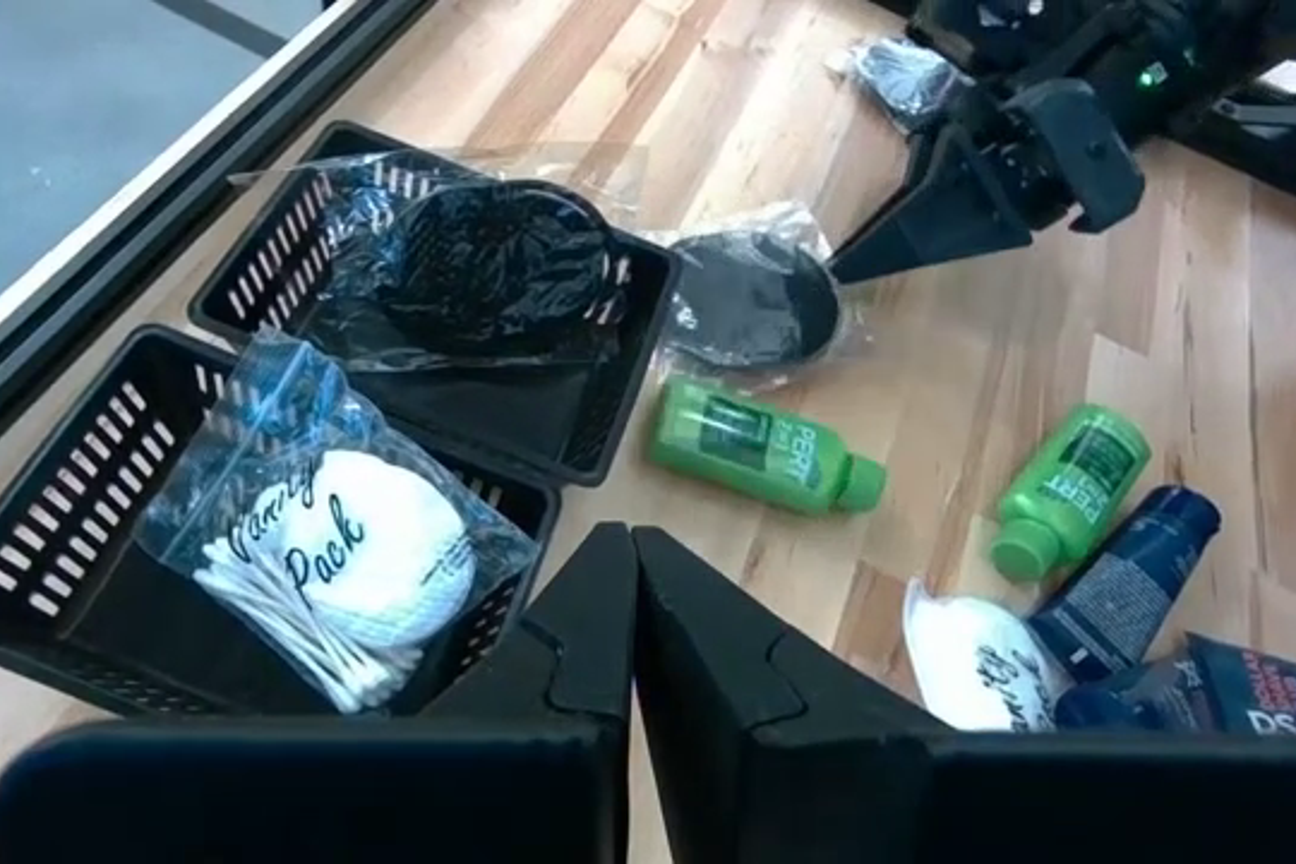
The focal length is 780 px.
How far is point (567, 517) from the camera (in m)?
0.313
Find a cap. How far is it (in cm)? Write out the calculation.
Pixel: (1026, 548)
Edges: (1011, 579), (1039, 523)
Size in pixels = √((1039 − 1011)² + (579 − 523)²) = 63 px
Physical size ≈ 2.6 cm
Depth = focal length × physical size ÷ size in pixels = 780 × 2.6 ÷ 63 = 32.2 cm
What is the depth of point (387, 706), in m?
0.259
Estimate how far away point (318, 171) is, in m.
0.305
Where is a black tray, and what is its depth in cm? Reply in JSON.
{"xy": [56, 601], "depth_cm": 25.2}
